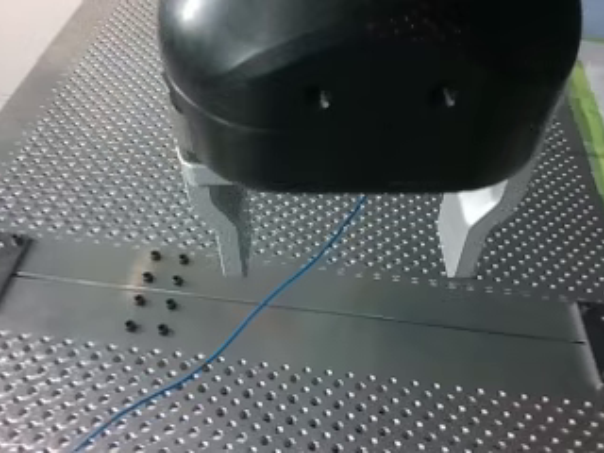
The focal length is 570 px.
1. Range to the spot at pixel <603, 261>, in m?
0.661
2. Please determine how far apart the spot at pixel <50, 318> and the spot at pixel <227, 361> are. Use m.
0.173
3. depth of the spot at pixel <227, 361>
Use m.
0.524
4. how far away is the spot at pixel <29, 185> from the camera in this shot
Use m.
0.662
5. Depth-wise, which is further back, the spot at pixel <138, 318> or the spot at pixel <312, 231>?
spot at pixel <312, 231>
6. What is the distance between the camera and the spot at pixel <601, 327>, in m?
0.585
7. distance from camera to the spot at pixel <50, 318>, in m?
0.540
